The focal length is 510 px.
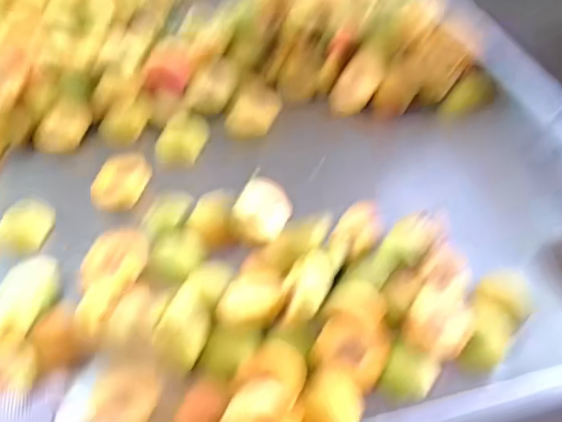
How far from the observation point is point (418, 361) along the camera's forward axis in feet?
1.536

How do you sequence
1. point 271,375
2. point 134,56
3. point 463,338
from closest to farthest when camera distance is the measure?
point 271,375, point 463,338, point 134,56

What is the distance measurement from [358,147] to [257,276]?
0.950 ft

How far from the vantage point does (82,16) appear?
0.822m

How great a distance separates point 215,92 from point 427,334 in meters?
0.437

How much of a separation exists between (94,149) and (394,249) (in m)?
0.428

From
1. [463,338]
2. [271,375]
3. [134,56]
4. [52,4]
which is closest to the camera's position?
[271,375]

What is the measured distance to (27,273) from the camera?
51.0 cm

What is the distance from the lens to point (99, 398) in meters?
0.433

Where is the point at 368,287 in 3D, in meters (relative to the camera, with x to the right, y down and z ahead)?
(0.082, 0.073, 0.488)

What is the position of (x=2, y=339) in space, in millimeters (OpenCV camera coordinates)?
(-246, 113, 444)

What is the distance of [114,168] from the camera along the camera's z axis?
2.020 ft

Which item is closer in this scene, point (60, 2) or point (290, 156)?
point (290, 156)

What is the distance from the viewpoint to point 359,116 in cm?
74.2

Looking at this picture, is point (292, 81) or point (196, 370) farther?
point (292, 81)

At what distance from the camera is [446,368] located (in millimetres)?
496

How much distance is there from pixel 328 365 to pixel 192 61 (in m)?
0.472

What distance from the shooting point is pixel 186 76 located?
71.8cm

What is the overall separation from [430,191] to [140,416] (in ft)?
1.551

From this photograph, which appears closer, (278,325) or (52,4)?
(278,325)

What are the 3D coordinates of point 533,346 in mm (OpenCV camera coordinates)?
(278, 148, 574)

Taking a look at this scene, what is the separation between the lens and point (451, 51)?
709mm

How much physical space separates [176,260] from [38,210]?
0.182 m
